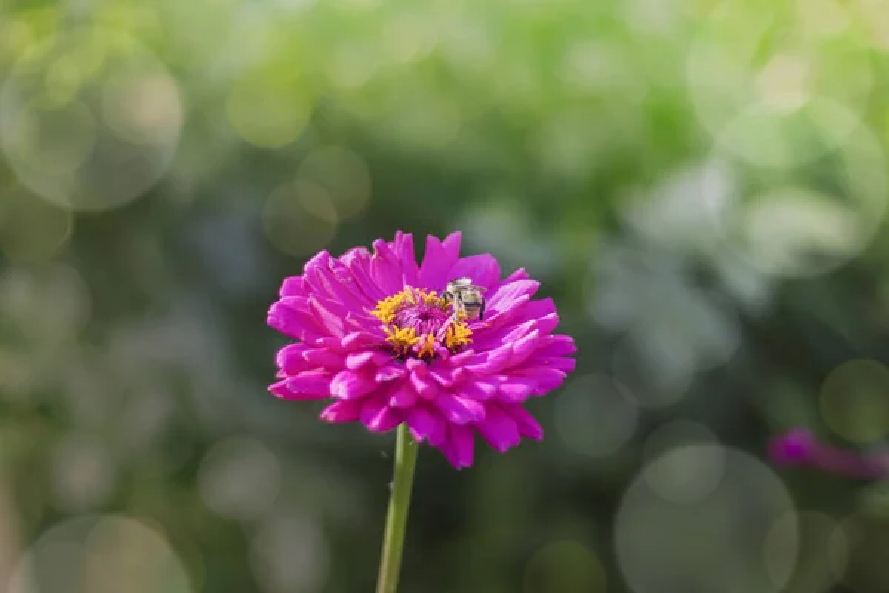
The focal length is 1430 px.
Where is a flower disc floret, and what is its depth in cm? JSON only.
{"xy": [421, 323], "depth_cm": 33.2}
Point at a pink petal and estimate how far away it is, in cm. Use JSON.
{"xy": [304, 386], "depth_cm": 30.2}
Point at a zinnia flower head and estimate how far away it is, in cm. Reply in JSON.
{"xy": [420, 346], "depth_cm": 32.5}
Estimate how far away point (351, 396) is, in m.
0.30
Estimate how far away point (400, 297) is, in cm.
33.7
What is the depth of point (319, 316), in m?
0.31
